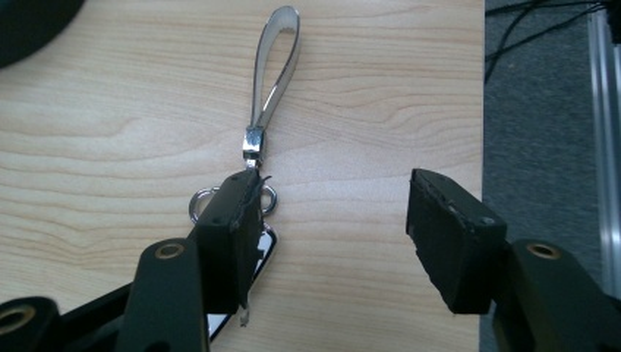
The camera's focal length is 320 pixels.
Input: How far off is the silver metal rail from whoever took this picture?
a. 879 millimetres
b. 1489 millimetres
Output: a. 879 millimetres
